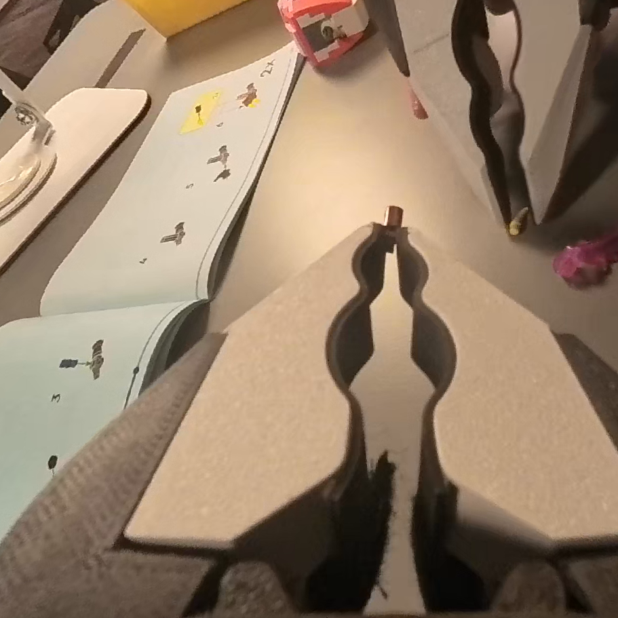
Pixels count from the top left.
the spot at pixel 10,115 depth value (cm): 61.5
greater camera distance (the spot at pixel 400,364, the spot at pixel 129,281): spot at pixel 129,281
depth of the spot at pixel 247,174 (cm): 30.8
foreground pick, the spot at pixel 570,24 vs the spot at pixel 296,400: spot at pixel 296,400
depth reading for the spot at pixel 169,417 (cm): 8.5
